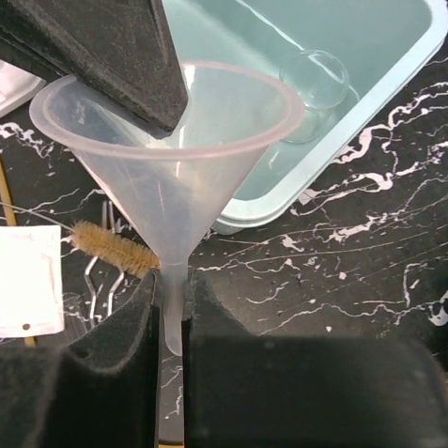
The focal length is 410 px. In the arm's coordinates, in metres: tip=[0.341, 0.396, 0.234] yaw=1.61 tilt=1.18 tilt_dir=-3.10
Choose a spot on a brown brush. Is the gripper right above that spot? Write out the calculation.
Brown brush: at (113, 248)
Going straight down, the gripper lands at: (176, 277)
Gap right in the picture ≈ -0.064 m
Gap up in the picture ≈ 0.064 m
Picture right, in the arm's axes = (cos(yaw), sin(yaw)) = (cos(1.61), sin(1.61)) = (-0.039, 0.999)
Picture up, in the arm's axes = (-sin(yaw), cos(yaw)) = (-0.999, -0.039)
Move = gap right * picture right + gap up * picture up = -0.064 * (-0.039, 0.999) + 0.064 * (-0.999, -0.039) = (-0.061, -0.066) m
Target = tip + move = (0.341, 0.396) + (-0.061, -0.066) = (0.280, 0.330) m
Length of the move = sqrt((-0.061)^2 + (-0.066)^2) = 0.090 m
Lined up (within 0.02 m)? 0.090 >= 0.02, so no
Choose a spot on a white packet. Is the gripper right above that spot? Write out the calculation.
White packet: at (24, 280)
Going straight down, the gripper lands at: (176, 277)
Gap right in the picture ≈ -0.140 m
Gap up in the picture ≈ 0.039 m
Picture right, in the arm's axes = (cos(yaw), sin(yaw)) = (cos(1.61), sin(1.61)) = (-0.039, 0.999)
Picture up, in the arm's axes = (-sin(yaw), cos(yaw)) = (-0.999, -0.039)
Move = gap right * picture right + gap up * picture up = -0.140 * (-0.039, 0.999) + 0.039 * (-0.999, -0.039) = (-0.034, -0.141) m
Target = tip + move = (0.341, 0.396) + (-0.034, -0.141) = (0.307, 0.255) m
Length of the move = sqrt((-0.034)^2 + (-0.141)^2) = 0.145 m
Lined up (within 0.02 m)? 0.145 >= 0.02, so no
